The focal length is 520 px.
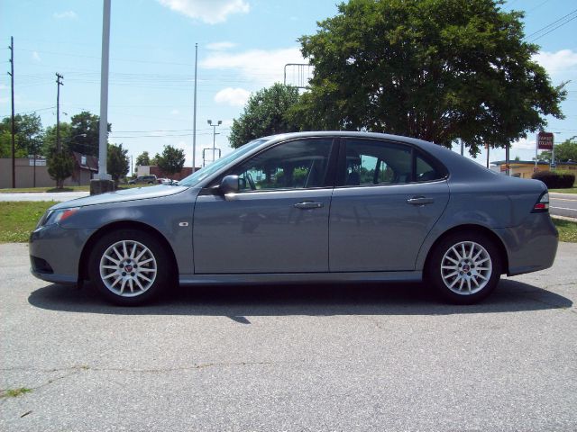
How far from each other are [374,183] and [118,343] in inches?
109

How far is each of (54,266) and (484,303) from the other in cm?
419

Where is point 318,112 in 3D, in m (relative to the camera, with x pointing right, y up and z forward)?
(0.98, 3.36, 16.83)

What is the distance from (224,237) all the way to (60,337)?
1598 mm

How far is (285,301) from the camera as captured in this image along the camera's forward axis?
525 centimetres

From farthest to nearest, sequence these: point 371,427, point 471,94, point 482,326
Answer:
point 471,94 → point 482,326 → point 371,427

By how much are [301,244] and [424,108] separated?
11106mm

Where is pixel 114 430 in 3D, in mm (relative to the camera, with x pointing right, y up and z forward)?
(-871, -1079, 2615)

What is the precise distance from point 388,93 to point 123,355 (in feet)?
44.7

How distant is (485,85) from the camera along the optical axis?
14547mm

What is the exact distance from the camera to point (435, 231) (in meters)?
5.05

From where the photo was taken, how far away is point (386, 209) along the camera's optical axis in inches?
197

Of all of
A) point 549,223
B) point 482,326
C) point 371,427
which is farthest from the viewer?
point 549,223

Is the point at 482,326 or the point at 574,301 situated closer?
the point at 482,326

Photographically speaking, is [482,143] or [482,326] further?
[482,143]

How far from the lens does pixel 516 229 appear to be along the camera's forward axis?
16.9 feet

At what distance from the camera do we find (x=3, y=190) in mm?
44094

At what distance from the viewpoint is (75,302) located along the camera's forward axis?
504 cm

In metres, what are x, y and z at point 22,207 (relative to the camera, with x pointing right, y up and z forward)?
(-7.60, 0.24, 14.86)

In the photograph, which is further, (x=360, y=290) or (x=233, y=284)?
(x=360, y=290)

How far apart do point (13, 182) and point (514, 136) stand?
47178mm

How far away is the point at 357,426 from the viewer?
8.84 ft

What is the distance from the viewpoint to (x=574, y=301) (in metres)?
5.31
